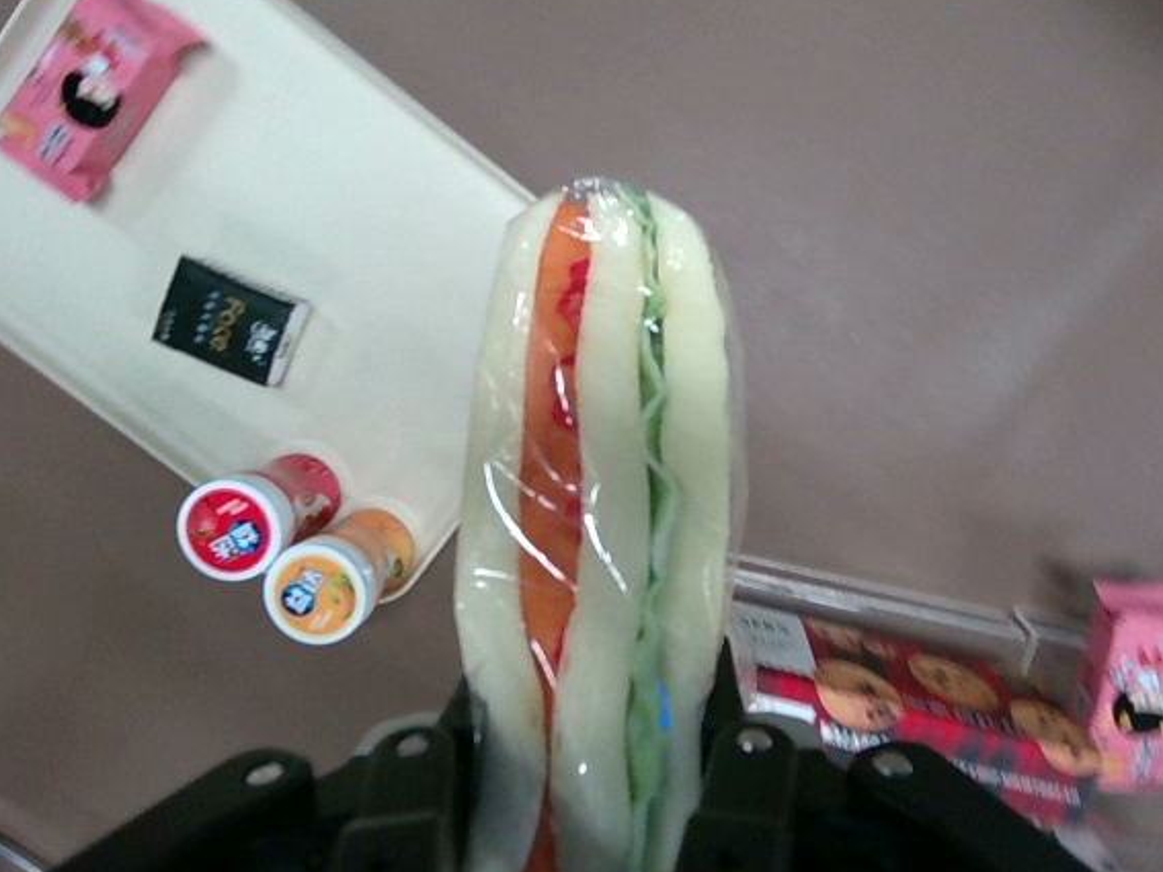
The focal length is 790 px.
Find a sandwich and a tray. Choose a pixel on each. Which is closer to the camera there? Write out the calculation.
Sandwich: at (602, 491), depth ≈ 14.2 cm
Tray: at (284, 167), depth ≈ 46.8 cm
Depths: 14.2 < 46.8
Answer: sandwich
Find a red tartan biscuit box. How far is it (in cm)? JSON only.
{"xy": [866, 686], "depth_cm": 39.4}
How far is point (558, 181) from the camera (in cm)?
46.6
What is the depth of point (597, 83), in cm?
46.0
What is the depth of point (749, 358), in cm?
47.7
